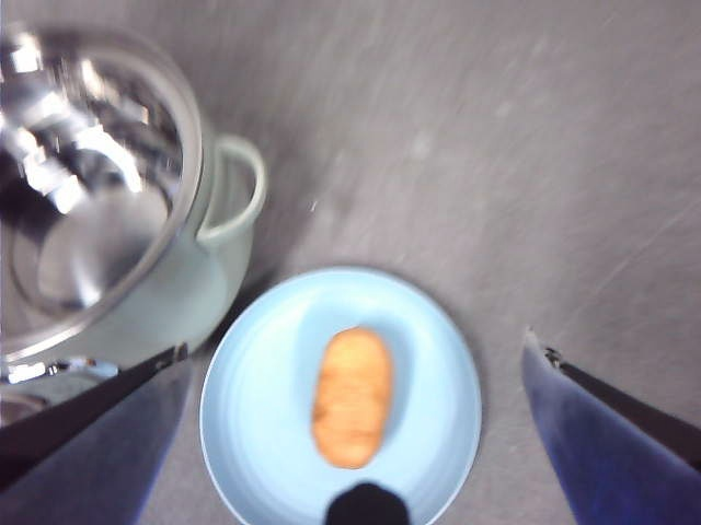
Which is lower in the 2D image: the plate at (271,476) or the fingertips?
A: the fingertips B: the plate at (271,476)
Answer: B
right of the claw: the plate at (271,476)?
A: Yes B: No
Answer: B
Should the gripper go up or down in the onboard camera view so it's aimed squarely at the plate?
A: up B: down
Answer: B
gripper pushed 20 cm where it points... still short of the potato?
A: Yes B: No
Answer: B
